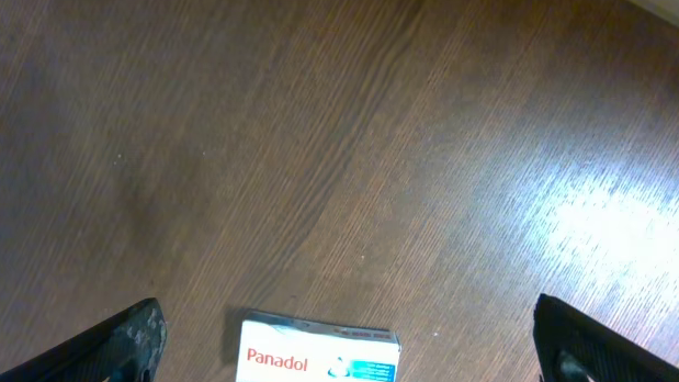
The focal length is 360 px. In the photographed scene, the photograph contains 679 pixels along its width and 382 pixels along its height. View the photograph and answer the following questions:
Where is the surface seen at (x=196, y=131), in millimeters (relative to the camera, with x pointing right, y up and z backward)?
(-118, 49, -292)

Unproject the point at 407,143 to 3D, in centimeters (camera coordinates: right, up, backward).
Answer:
(5.5, 3.9, -28.7)

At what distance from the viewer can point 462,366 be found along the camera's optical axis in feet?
0.977

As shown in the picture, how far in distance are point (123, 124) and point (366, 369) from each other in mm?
278

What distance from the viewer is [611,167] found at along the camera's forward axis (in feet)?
0.931

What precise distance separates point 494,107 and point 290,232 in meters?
0.193

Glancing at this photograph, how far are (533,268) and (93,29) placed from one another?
413 millimetres

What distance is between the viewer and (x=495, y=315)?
294 millimetres

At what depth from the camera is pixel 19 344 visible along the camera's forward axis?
0.308 metres

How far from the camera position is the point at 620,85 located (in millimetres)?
280

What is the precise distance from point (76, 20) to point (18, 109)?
0.090 meters

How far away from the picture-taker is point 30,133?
296 millimetres

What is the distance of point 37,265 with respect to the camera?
0.303 metres

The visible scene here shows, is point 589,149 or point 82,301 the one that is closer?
point 589,149

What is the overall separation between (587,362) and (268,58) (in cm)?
27.8

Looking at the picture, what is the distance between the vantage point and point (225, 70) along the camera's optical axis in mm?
288

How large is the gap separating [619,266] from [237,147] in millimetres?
326

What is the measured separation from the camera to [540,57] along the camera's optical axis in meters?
0.280

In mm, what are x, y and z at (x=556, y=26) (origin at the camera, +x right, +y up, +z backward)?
(171, 129, -278)
